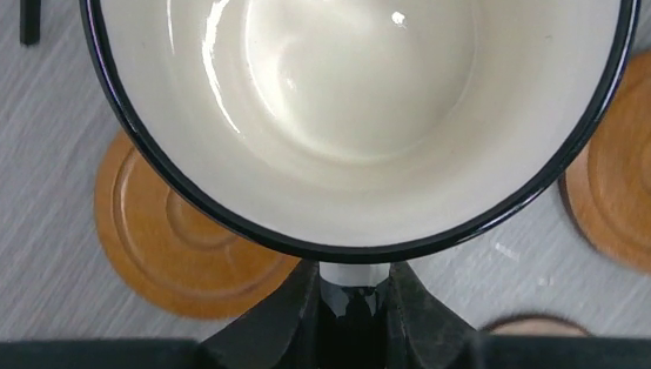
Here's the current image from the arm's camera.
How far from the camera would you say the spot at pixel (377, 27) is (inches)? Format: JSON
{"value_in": 4.5}

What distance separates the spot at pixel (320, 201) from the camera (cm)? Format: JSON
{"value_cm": 10.2}

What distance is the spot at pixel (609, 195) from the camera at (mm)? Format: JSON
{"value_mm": 232}

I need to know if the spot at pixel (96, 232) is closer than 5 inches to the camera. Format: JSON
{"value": false}

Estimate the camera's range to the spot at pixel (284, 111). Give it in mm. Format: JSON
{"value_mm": 115}

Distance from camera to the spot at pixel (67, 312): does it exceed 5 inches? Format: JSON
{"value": true}

